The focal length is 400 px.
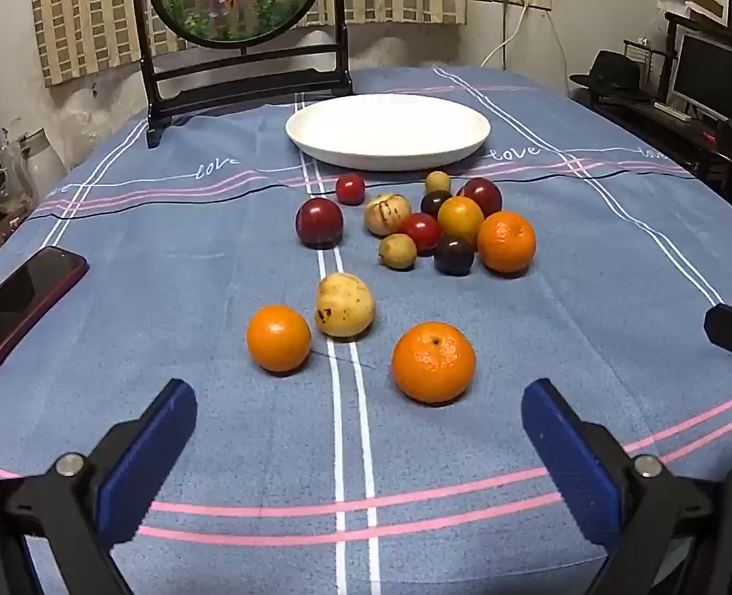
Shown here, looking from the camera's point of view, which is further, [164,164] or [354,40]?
[354,40]

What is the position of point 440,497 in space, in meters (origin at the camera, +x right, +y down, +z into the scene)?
(0.033, 0.088, 0.158)

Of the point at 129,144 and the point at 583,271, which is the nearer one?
the point at 583,271

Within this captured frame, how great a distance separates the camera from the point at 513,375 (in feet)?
0.71

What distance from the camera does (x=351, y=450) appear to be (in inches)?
7.14

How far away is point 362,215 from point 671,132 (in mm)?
1210

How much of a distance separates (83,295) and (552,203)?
0.44 meters

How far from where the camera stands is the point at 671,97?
114.6cm

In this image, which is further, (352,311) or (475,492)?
(352,311)

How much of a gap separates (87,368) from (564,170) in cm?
49.9

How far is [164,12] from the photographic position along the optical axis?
0.47m

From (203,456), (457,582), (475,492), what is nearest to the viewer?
(457,582)

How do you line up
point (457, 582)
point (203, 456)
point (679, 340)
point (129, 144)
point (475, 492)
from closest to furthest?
point (457, 582), point (475, 492), point (203, 456), point (679, 340), point (129, 144)

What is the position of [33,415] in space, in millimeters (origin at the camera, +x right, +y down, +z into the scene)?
(-216, 83, 186)

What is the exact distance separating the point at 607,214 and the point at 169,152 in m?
0.56

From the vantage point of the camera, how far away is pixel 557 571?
125mm

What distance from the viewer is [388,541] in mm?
143

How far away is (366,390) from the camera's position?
21.3 cm

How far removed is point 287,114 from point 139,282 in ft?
1.37

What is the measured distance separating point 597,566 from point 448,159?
14.69 inches

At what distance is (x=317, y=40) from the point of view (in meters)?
1.10

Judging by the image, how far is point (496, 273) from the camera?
28.9cm

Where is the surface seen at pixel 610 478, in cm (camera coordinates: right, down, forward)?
(5.0, 3.8, 6.5)
